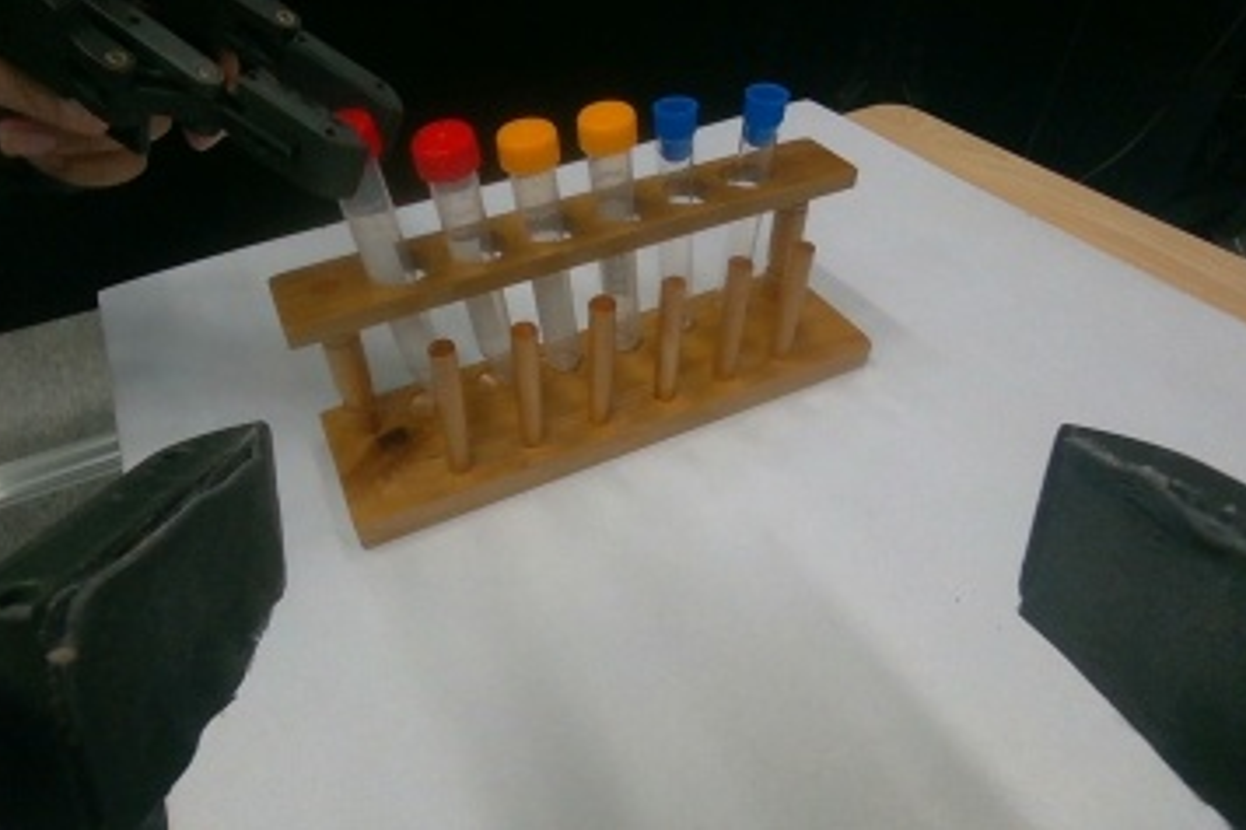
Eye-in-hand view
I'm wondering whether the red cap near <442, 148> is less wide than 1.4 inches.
yes
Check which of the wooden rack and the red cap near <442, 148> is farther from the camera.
the wooden rack
